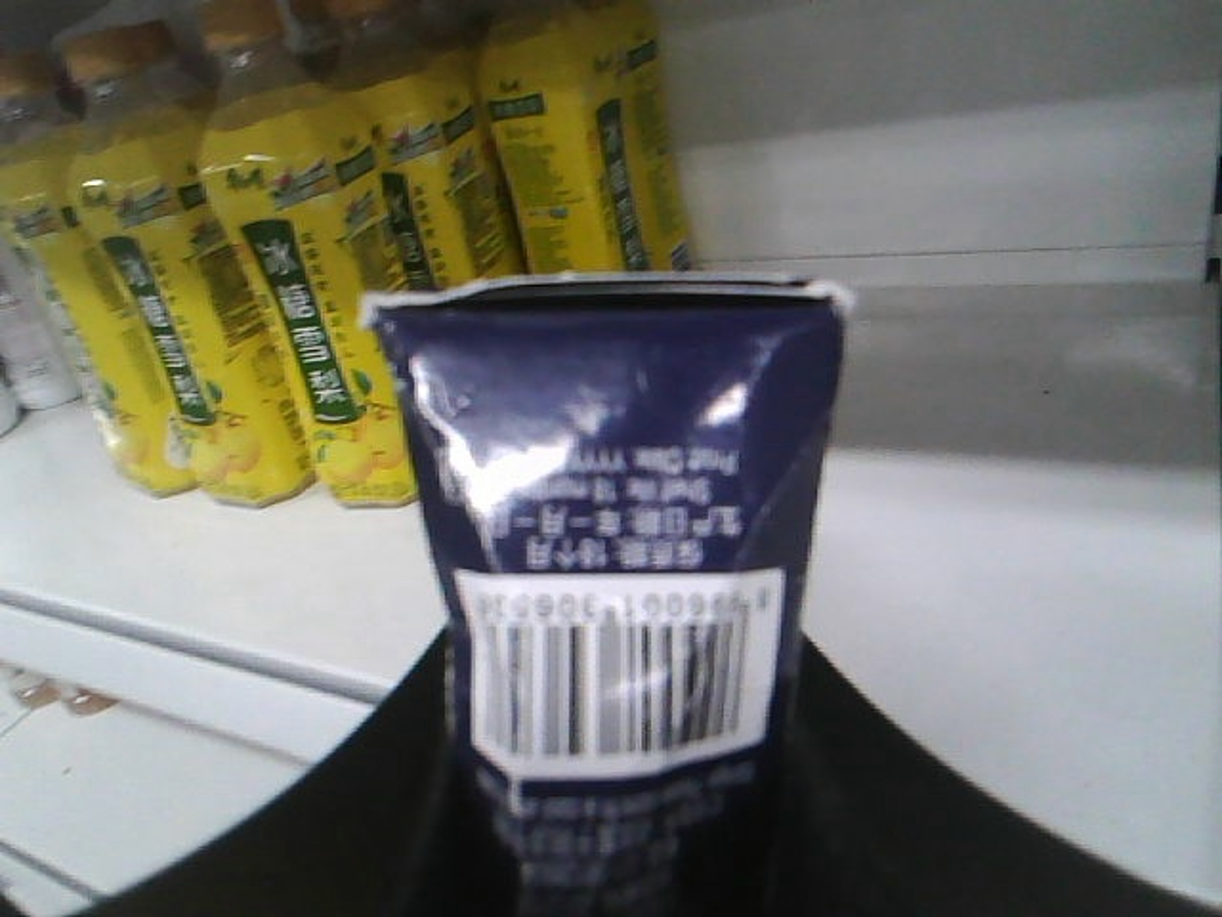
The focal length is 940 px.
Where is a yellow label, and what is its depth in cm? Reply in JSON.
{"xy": [291, 180], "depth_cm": 36.3}
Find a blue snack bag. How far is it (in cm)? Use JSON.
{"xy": [617, 430], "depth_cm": 7.1}
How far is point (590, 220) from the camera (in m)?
0.457
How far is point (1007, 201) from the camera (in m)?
0.484
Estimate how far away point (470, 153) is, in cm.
43.6
